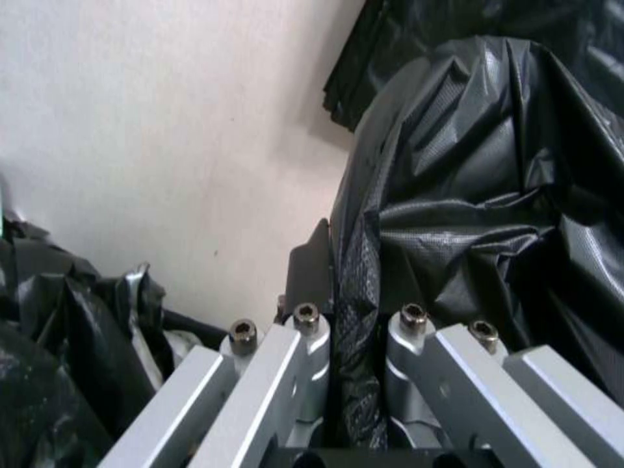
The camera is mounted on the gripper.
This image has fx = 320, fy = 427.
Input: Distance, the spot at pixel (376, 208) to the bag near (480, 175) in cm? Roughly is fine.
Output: 7 centimetres.
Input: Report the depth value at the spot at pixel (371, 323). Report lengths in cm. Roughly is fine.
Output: 10 centimetres.
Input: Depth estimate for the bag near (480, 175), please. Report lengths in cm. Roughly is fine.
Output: 15 centimetres.
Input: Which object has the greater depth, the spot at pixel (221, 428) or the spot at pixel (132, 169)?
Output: The spot at pixel (132, 169).
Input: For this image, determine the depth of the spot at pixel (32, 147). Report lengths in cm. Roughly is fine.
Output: 38 centimetres.
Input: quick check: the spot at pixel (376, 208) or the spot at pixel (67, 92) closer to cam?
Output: The spot at pixel (376, 208).
